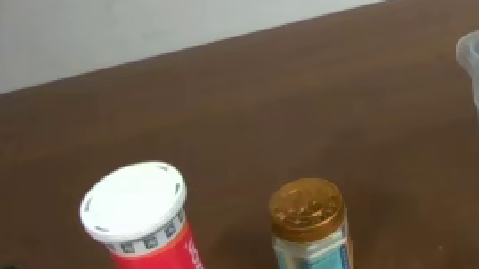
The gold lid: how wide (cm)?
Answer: 3.9
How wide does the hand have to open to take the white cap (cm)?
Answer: 3.2
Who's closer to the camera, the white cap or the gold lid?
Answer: white cap
